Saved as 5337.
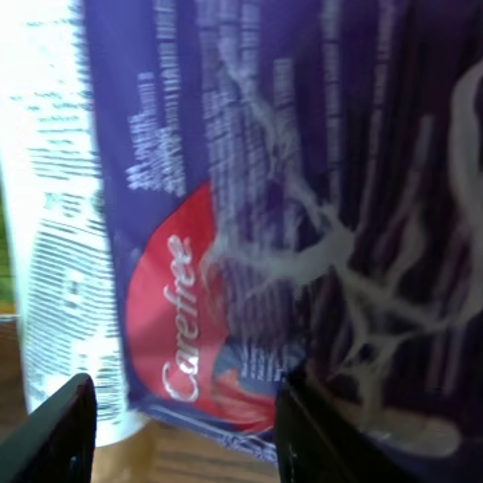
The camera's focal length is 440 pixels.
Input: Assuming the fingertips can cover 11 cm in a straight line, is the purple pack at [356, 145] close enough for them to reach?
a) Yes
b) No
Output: a
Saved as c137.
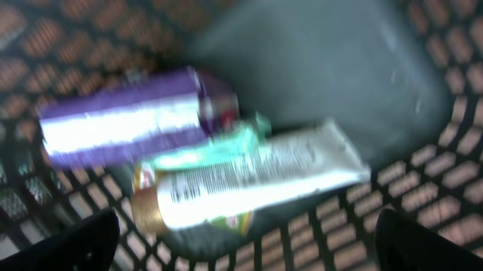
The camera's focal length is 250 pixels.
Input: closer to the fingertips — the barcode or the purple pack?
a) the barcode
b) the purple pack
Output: b
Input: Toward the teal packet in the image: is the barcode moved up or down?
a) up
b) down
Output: a
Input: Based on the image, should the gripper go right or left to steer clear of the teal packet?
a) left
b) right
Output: b
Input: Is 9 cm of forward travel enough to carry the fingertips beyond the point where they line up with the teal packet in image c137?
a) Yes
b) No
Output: b
